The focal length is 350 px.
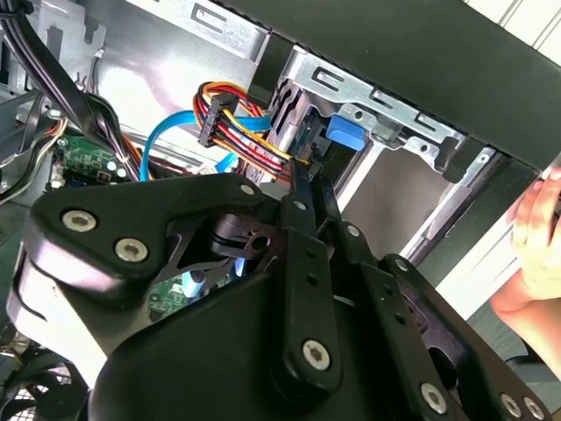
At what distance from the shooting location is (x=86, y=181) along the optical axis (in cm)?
30.4

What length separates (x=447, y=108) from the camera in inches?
5.23

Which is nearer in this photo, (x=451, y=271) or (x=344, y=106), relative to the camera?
(x=344, y=106)

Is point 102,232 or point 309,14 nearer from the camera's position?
point 102,232

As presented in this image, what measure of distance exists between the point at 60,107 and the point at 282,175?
0.395ft

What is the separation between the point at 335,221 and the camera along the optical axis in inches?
4.96

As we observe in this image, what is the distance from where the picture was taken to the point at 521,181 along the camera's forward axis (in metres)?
0.151

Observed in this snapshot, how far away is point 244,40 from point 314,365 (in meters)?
0.106

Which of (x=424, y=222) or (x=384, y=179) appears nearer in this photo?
(x=424, y=222)

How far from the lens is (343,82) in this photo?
130 millimetres

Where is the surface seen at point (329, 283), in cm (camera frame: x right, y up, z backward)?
(1.2, -1.8, -8.5)

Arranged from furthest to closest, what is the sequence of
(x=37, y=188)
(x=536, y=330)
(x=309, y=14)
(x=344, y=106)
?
(x=536, y=330) → (x=37, y=188) → (x=344, y=106) → (x=309, y=14)

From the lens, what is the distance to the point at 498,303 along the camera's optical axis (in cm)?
52.0

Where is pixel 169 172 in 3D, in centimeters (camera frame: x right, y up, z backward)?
(-9.5, 3.1, -29.9)

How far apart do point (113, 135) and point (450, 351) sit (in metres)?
0.225

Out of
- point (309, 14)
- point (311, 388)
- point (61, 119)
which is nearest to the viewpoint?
point (311, 388)

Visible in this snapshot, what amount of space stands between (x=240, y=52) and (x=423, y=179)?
13.9 centimetres

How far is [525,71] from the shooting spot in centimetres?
12.7

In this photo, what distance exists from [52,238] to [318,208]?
0.092 metres

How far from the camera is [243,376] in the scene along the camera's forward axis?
0.205ft

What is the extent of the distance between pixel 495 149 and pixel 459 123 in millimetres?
26

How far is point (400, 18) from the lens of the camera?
0.382 ft

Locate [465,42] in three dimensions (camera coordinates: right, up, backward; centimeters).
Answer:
(6.6, 5.8, -12.1)
